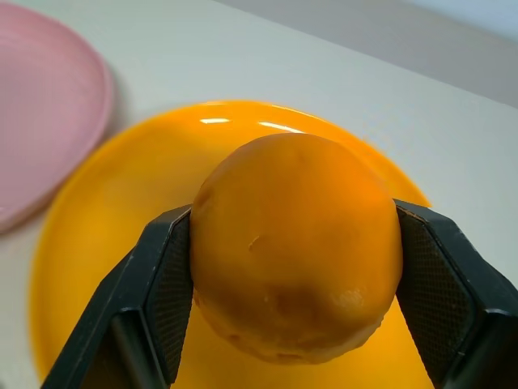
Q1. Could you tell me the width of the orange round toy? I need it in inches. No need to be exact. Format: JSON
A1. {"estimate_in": 2}

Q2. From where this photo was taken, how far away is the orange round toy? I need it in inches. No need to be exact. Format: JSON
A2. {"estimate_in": 3}

